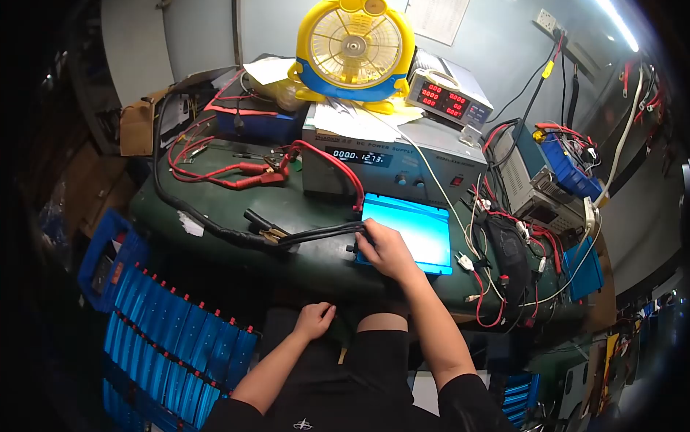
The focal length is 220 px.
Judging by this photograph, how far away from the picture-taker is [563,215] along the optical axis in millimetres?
571

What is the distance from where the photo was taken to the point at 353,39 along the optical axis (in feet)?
1.094

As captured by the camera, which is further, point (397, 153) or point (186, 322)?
point (186, 322)

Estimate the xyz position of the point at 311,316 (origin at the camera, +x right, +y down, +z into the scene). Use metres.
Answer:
(-0.084, 0.245, 0.505)

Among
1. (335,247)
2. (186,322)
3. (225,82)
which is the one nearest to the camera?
(335,247)

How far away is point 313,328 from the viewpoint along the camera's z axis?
1.600ft

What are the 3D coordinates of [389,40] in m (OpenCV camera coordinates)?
(0.103, -0.431, 0.417)

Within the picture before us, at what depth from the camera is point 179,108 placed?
0.676 meters

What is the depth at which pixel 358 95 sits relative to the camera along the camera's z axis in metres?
0.435

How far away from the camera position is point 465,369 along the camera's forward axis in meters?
0.293

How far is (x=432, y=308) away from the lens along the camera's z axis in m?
0.349

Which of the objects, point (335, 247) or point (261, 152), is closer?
point (335, 247)

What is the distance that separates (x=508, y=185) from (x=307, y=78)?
0.815 meters

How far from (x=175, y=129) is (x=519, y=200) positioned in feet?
4.582

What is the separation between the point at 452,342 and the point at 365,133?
0.423 metres

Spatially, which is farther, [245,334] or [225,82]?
[225,82]

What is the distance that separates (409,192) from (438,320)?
327 mm

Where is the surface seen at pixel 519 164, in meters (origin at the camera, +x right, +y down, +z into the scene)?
(0.668, -0.201, 0.648)

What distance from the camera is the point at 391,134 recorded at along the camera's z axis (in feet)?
1.406

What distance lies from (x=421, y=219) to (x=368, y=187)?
6.04 inches

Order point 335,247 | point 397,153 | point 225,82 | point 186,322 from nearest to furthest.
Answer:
point 397,153
point 335,247
point 186,322
point 225,82

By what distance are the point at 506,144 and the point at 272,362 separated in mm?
1140

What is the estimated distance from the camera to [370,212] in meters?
0.537
